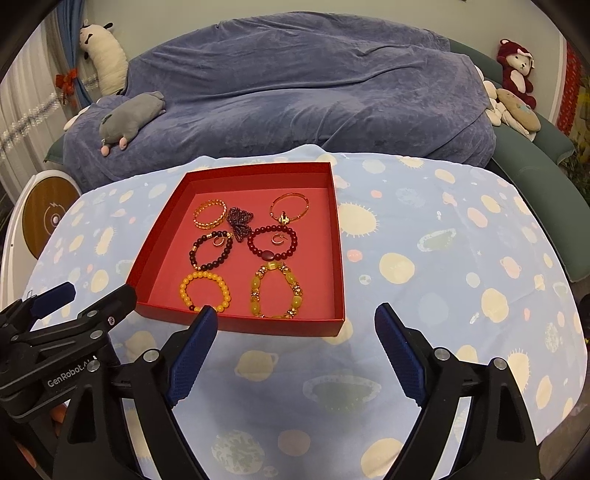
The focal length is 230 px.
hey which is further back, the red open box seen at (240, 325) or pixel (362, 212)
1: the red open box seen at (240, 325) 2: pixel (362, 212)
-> 2
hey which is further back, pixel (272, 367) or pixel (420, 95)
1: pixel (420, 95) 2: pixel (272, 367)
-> 1
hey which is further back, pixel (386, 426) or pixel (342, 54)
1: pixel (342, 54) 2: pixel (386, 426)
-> 1
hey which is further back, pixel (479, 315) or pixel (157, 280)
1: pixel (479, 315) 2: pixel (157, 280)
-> 2
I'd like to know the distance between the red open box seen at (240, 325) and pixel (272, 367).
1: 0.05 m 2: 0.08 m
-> 1
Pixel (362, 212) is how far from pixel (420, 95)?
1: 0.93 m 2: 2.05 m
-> 1
